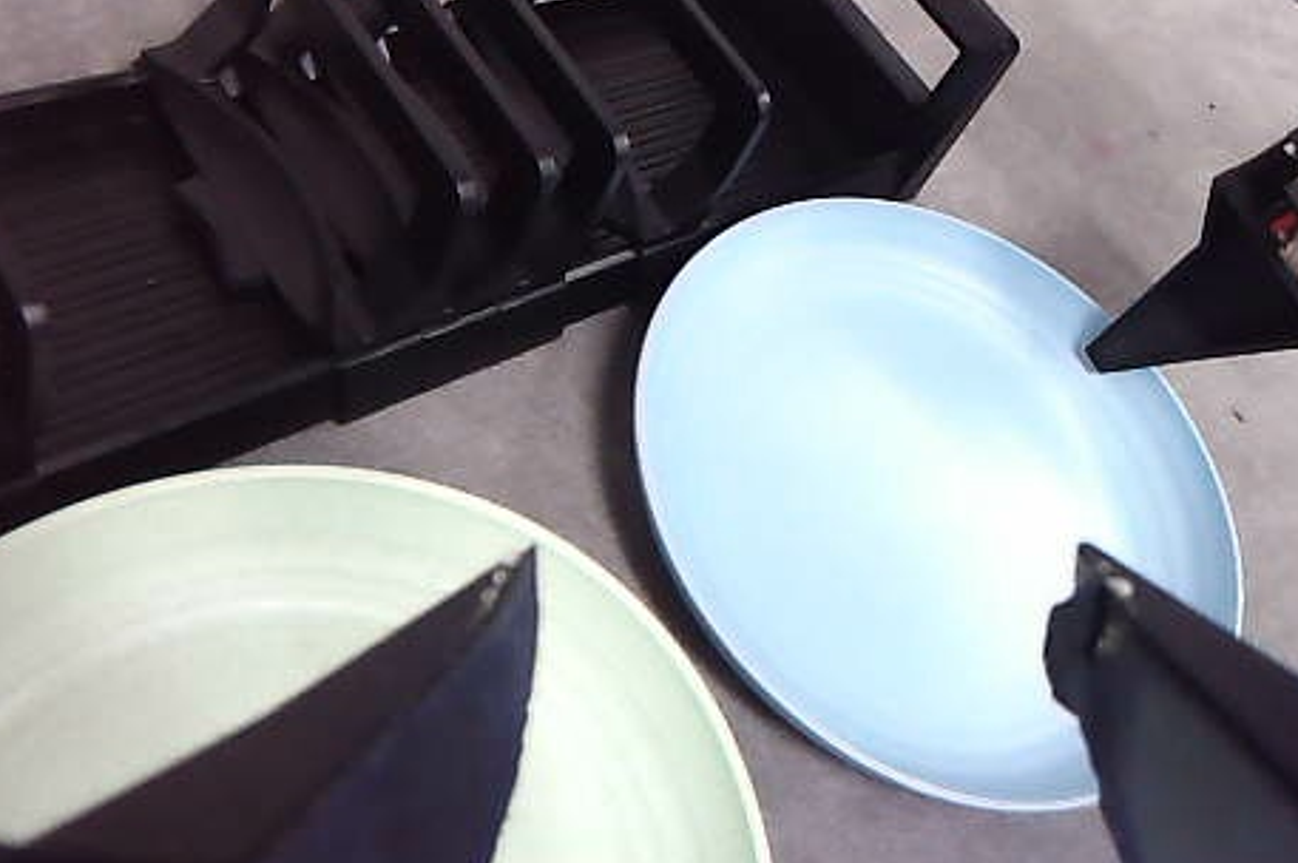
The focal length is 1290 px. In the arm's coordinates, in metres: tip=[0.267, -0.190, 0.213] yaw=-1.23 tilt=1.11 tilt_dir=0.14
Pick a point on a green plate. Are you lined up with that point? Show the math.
Green plate: at (188, 628)
Going straight down, the gripper lands: below the image
Error right in the image ≈ -0.073 m
Error up in the image ≈ 0.080 m
Image right, in the arm's axes = (cos(yaw), sin(yaw)) = (cos(-1.23), sin(-1.23)) = (0.334, -0.942)
Image up, in the arm's axes = (-sin(yaw), cos(yaw)) = (0.942, 0.334)
Move = error right · image right + error up · image up = -0.073 · (0.334, -0.942) + 0.080 · (0.942, 0.334) = (0.051, 0.095) m
Goal = tip + move = (0.267, -0.190) + (0.051, 0.095) = (0.318, -0.095) m
Distance to move = √(0.051² + 0.095²) = 0.108 m
Lined up (within 0.02 m)? 0.108 ≥ 0.02, so no
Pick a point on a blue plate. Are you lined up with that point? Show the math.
Blue plate: at (927, 472)
Going straight down, the gripper lands: below the image
Error right in the image ≈ 0.116 m
Error up in the image ≈ 0.172 m
Image right, in the arm's axes = (cos(yaw), sin(yaw)) = (cos(-1.23), sin(-1.23)) = (0.334, -0.942)
Image up, in the arm's axes = (-sin(yaw), cos(yaw)) = (0.942, 0.334)
Move = error right · image right + error up · image up = 0.116 · (0.334, -0.942) + 0.172 · (0.942, 0.334) = (0.201, -0.052) m
Goal = tip + move = (0.267, -0.190) + (0.201, -0.052) = (0.468, -0.242) m
Distance to move = √(0.201² + (-0.052)²) = 0.208 m
Lined up (within 0.02 m)? 0.208 ≥ 0.02, so no
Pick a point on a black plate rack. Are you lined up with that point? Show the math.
Black plate rack: at (305, 185)
Going straight down, the gripper lands: below the image
Error right in the image ≈ -0.080 m
Error up in the image ≈ 0.200 m
Image right, in the arm's axes = (cos(yaw), sin(yaw)) = (cos(-1.23), sin(-1.23)) = (0.334, -0.942)
Image up, in the arm's axes = (-sin(yaw), cos(yaw)) = (0.942, 0.334)
Move = error right · image right + error up · image up = -0.080 · (0.334, -0.942) + 0.200 · (0.942, 0.334) = (0.162, 0.142) m
Goal = tip + move = (0.267, -0.190) + (0.162, 0.142) = (0.429, -0.048) m
Distance to move = √(0.162² + 0.142²) = 0.215 m
Lined up (within 0.02 m)? 0.215 ≥ 0.02, so no
